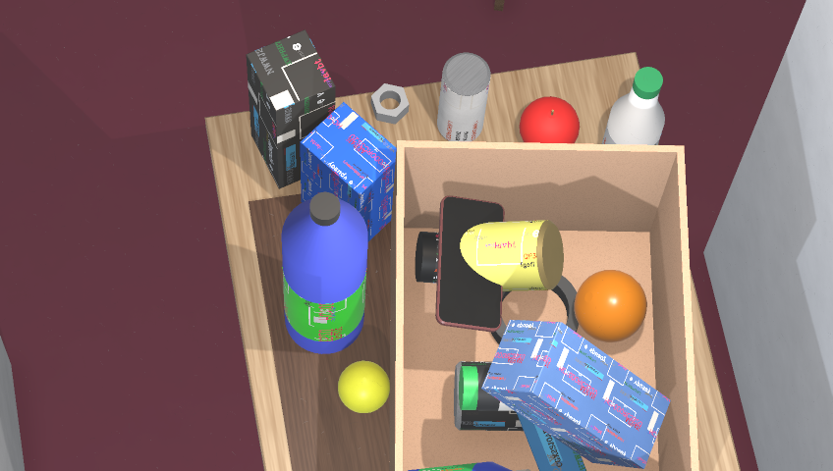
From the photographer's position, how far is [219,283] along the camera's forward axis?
132.30 inches

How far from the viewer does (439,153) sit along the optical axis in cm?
241.6

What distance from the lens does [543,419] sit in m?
2.32

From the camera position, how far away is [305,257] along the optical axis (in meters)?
2.32

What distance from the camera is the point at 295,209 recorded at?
7.709 ft

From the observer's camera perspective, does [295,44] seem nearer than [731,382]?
Yes

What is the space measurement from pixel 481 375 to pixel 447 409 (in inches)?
6.59

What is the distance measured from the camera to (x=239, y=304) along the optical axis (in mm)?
2565

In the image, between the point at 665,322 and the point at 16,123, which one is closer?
the point at 665,322

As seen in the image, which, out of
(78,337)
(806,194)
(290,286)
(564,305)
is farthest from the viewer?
(78,337)

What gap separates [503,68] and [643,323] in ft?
3.33

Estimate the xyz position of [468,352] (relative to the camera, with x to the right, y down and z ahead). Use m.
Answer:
(0.057, 0.129, 2.548)

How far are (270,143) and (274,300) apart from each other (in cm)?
17.5

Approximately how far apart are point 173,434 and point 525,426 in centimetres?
97.2

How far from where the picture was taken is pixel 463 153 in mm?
2416

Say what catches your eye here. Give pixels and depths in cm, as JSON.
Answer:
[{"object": "bottle", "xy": [324, 273], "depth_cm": 232.7}, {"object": "nut", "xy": [393, 94], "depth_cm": 265.9}]

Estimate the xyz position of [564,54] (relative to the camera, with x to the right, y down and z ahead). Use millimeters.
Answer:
(225, -276, 3525)

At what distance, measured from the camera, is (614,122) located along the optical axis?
2509mm
